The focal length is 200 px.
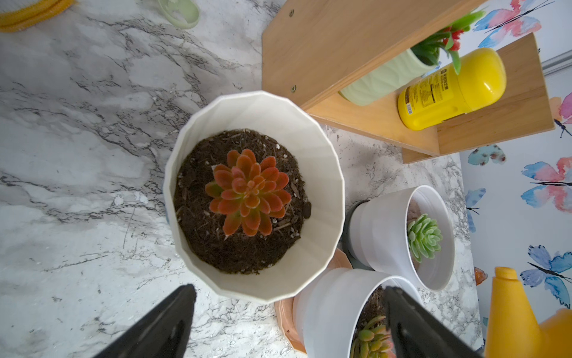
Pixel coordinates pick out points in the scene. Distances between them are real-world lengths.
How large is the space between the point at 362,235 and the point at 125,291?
28.7 cm

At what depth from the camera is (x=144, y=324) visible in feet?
0.23

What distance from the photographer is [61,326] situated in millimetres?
164

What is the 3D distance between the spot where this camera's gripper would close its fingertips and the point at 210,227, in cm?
9.1

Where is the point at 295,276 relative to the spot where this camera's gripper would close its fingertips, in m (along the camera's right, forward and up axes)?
(0.005, 0.063, -0.019)

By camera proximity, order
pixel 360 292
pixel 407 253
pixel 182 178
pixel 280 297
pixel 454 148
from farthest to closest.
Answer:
pixel 454 148, pixel 407 253, pixel 360 292, pixel 182 178, pixel 280 297

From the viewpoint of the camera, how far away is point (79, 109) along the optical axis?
7.39 inches

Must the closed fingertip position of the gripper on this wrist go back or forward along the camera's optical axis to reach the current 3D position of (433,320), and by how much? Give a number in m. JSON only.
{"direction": "back", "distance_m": 0.027}

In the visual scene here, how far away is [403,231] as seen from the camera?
0.780 ft

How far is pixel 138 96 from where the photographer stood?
8.43 inches

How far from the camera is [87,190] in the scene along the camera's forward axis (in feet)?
0.60

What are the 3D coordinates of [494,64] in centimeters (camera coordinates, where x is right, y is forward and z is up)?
(26.6, 25.9, 14.3)

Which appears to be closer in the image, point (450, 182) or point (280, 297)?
point (280, 297)

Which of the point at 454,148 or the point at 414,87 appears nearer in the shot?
the point at 414,87

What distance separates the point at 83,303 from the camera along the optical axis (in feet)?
0.56

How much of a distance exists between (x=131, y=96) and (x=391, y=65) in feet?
0.90

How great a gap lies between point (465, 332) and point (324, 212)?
0.66m

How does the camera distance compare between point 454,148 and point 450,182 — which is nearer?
point 454,148

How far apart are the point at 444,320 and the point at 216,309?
56.3cm

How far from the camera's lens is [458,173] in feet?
2.17

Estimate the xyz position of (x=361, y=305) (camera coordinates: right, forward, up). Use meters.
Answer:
(0.064, 0.177, -0.102)

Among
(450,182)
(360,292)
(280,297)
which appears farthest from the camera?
(450,182)

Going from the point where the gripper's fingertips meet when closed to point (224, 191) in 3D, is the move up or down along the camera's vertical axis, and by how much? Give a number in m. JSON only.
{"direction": "up", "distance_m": 0.044}

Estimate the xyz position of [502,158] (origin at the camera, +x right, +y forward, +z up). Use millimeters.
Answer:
(693, 648, 74)

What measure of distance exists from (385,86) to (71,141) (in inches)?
12.83

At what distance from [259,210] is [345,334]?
0.412 ft

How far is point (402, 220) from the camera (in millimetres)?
243
